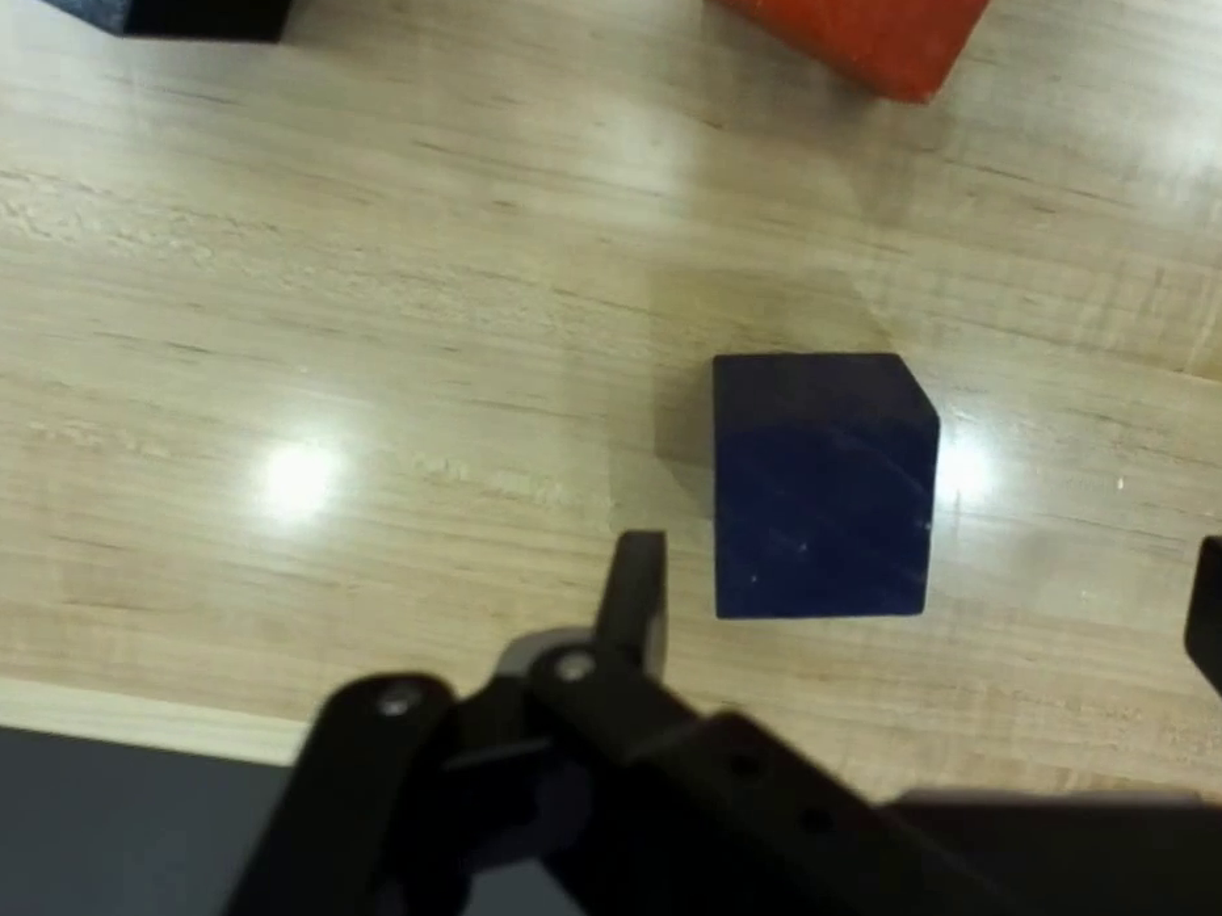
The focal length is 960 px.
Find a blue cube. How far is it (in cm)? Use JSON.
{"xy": [823, 500], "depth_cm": 22.0}
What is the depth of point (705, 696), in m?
0.300
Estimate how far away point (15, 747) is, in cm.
28.6
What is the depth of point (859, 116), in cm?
23.4
